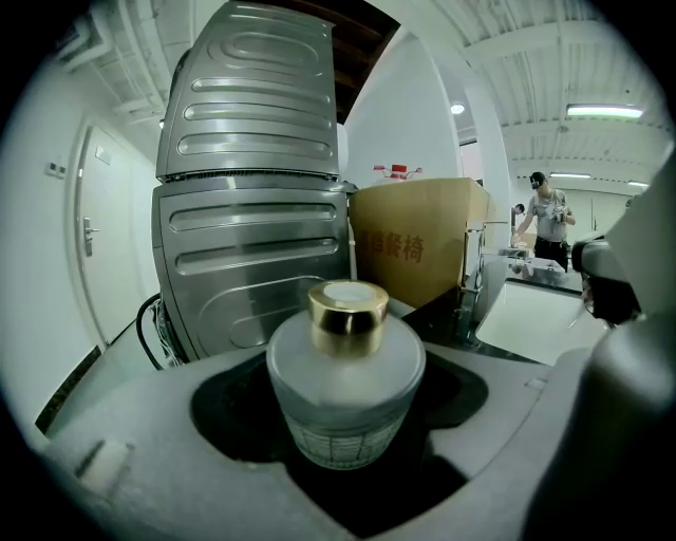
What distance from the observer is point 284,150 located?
0.330m

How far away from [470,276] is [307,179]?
19.43 inches

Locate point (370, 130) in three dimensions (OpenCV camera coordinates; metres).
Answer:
(0.264, -1.249, 1.190)

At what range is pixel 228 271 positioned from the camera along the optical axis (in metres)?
0.319

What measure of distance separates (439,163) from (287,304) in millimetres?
1142

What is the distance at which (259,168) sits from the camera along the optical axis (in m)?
0.311

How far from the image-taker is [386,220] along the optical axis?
23.27 inches

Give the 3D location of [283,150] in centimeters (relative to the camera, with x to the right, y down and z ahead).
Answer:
(-14.2, -28.5, 32.9)

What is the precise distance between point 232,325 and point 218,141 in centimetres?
43.6

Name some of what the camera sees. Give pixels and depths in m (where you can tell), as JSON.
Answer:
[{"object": "frosted bottle", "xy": [344, 386]}, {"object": "box", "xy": [417, 248], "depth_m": 0.501}]

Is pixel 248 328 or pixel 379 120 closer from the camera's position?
pixel 248 328

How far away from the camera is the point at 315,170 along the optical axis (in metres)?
0.383

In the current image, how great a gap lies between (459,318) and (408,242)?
1.114 ft

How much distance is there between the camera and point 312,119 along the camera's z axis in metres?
0.343

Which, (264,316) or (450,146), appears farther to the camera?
(450,146)

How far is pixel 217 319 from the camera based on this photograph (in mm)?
315

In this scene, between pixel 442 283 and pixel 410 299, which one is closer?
pixel 442 283

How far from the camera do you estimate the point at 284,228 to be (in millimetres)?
374
